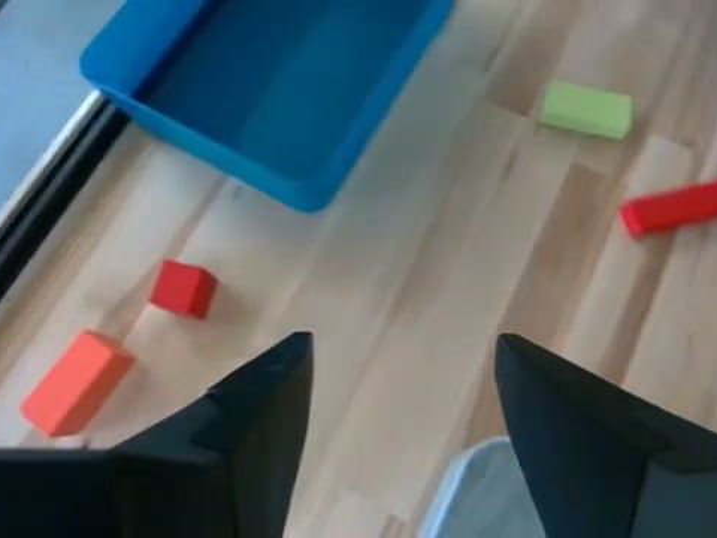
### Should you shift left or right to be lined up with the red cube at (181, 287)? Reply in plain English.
Compared with the jaws, the red cube at (181, 287) is off to the left.

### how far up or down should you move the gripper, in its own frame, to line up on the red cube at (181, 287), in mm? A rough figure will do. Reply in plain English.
The up/down move of the end effector in its own frame that lines it up with the red cube at (181, 287) is 58 millimeters down.

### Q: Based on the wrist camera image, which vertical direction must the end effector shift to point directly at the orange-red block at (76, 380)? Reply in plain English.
In this camera frame, the fingers aim at the orange-red block at (76, 380) once they move down.

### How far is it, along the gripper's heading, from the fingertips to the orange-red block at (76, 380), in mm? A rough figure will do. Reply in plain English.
The remaining forward travel before the fingers are even with the orange-red block at (76, 380) is 154 millimeters.

